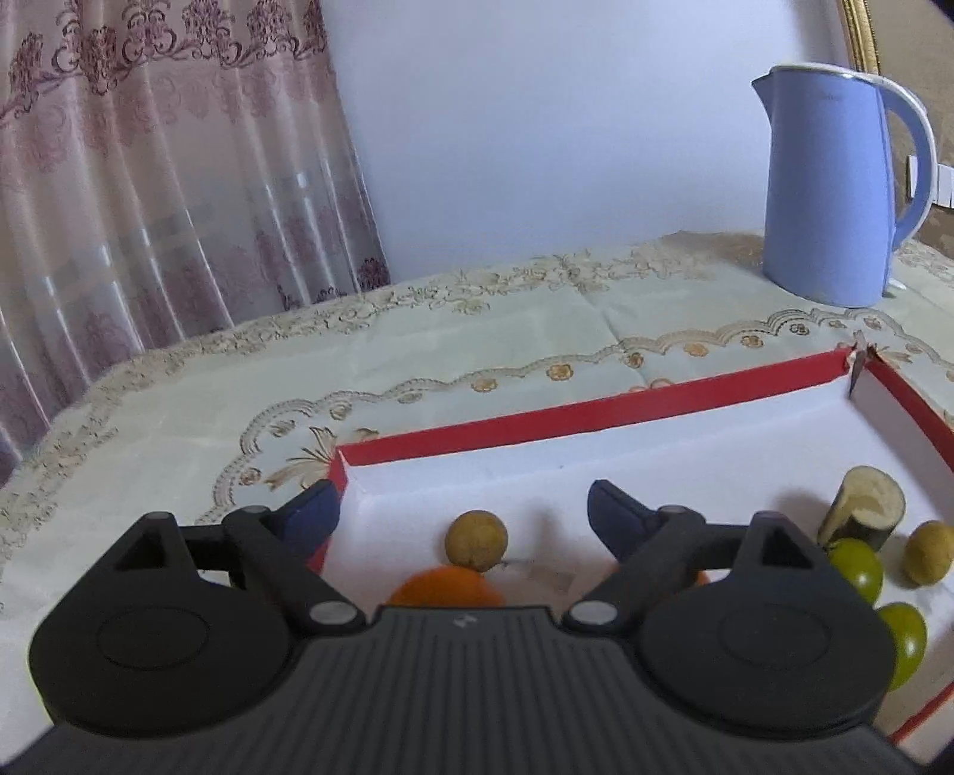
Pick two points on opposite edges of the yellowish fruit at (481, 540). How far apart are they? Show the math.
Actual span ≈ 2.6 cm
Edge pixels: (447, 530), (506, 548)
Span in the image = √((506 - 447)² + (548 - 530)²) = 62 px
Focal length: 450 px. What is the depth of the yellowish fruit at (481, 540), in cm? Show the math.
Depth = focal length × actual span / span in the image = 450 × 2.6 / 62 = 18.9 cm
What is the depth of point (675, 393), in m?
0.21
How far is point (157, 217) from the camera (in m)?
0.69
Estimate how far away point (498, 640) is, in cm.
5.6
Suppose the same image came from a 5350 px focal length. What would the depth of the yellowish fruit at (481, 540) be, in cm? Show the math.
Depth = focal length × actual span / span in the image = 5350 × 2.6 / 62 = 224.4 cm
